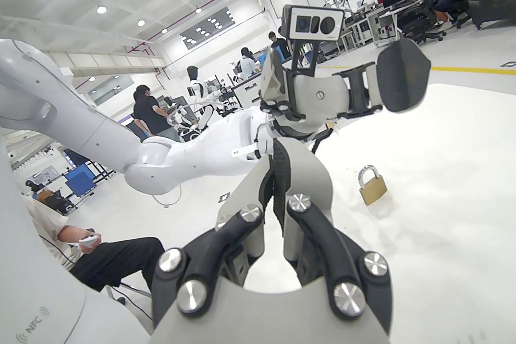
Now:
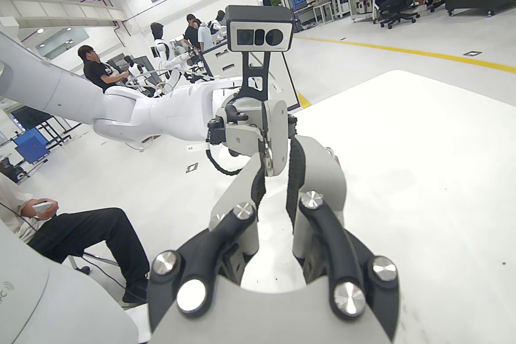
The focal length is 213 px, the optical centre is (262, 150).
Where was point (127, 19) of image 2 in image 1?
[167, 65]
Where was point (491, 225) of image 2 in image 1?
out of view
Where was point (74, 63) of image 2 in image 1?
[120, 106]
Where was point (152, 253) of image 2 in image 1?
hidden
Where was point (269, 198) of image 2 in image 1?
hidden
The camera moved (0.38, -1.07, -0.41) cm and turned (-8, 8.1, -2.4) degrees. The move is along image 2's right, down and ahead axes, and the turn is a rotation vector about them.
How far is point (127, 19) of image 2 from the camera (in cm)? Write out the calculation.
Match in image 1: (167, 65)
Lens distortion: too large to triangulate
Estimated depth ≈ 625.5 cm
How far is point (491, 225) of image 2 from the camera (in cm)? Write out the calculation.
Match in image 1: out of view, so can't triangulate
Estimated depth ≈ 22.2 cm
